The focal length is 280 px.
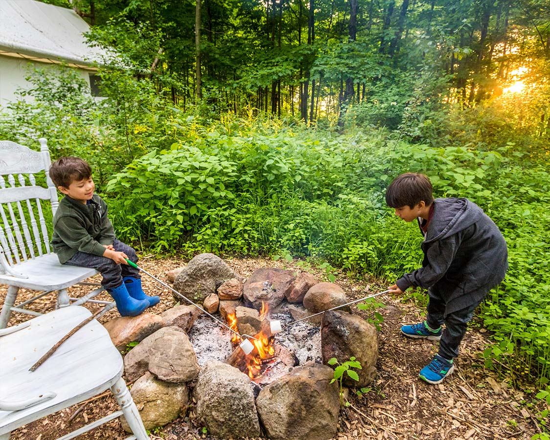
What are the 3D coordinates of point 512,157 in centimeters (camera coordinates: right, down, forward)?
(428, -112, 510)

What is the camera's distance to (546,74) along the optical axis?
22.6 feet

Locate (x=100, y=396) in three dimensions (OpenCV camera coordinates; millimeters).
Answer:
(-1106, 1120, 1791)

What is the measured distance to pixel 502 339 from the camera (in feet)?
6.86

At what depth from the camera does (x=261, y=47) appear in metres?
12.3

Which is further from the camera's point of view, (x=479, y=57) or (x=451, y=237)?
(x=479, y=57)

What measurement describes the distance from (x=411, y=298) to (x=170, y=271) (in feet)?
8.07

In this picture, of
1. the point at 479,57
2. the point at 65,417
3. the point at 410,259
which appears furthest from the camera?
the point at 479,57

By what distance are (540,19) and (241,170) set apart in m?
8.84

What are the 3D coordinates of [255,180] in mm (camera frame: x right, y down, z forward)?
(-262, -548, 3885)

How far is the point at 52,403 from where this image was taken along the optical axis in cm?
109

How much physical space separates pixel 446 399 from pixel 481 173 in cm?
287

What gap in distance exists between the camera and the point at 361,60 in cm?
888

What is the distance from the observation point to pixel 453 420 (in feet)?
5.69

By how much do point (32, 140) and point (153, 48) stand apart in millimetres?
4995

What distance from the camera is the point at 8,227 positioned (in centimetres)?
209

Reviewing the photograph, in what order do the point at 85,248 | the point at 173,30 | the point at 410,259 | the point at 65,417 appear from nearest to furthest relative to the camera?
the point at 65,417
the point at 85,248
the point at 410,259
the point at 173,30

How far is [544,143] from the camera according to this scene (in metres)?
5.50

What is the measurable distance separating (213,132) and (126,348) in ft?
11.9

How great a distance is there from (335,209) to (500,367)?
2.13m

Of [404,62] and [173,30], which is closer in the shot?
[404,62]

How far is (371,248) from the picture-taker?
3.12m

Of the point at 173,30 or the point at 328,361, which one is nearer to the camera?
the point at 328,361
